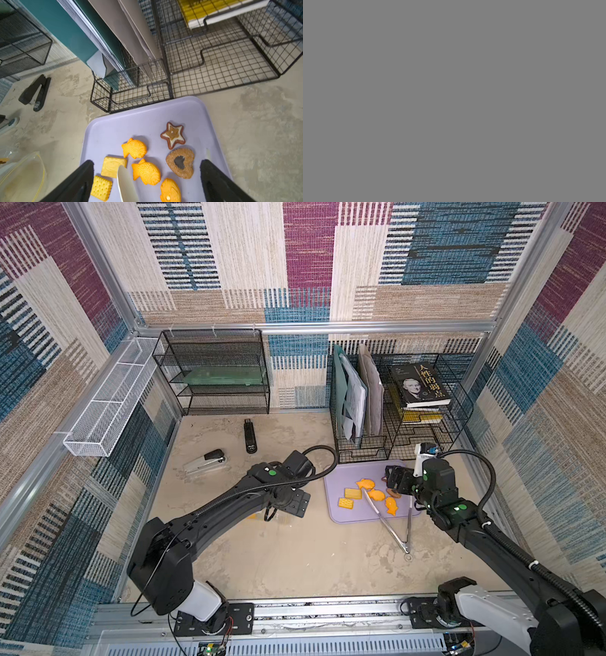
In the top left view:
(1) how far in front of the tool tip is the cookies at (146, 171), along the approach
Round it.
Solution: about 8 cm
